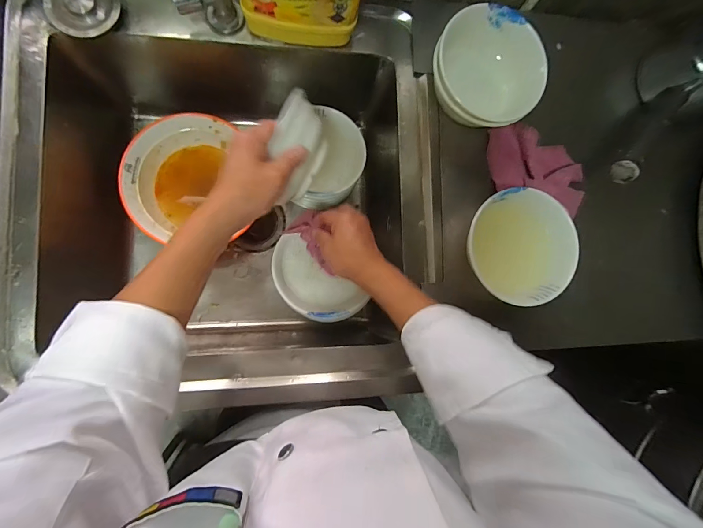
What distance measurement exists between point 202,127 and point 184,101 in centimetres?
14.6

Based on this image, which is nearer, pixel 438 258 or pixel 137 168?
pixel 438 258

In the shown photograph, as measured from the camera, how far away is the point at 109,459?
22.7cm

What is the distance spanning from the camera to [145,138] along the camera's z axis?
0.54 meters

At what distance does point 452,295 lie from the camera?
0.46 meters

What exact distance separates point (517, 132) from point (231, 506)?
0.53m

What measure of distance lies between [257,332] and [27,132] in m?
0.41

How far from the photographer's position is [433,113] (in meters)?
0.48

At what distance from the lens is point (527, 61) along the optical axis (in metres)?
0.42

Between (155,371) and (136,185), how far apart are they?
40.8 centimetres

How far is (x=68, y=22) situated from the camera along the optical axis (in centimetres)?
39.5

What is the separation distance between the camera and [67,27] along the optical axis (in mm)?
396

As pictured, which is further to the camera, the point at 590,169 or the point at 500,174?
the point at 590,169

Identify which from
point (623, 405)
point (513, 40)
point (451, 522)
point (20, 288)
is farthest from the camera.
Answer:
point (623, 405)

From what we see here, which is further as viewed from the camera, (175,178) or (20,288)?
(175,178)

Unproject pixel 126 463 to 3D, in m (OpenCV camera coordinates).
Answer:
(-0.159, 0.141, 0.235)

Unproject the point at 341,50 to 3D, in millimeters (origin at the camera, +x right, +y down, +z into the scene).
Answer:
(-14, -304, 471)

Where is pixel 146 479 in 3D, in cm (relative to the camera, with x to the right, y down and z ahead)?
(-15.0, 15.8, 24.4)

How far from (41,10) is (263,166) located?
382mm

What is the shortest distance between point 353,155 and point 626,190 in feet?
1.39

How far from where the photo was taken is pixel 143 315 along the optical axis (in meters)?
0.26

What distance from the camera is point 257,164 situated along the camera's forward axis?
1.017 ft

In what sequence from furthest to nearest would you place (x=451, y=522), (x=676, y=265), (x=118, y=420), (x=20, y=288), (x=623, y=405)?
(x=623, y=405)
(x=676, y=265)
(x=20, y=288)
(x=118, y=420)
(x=451, y=522)
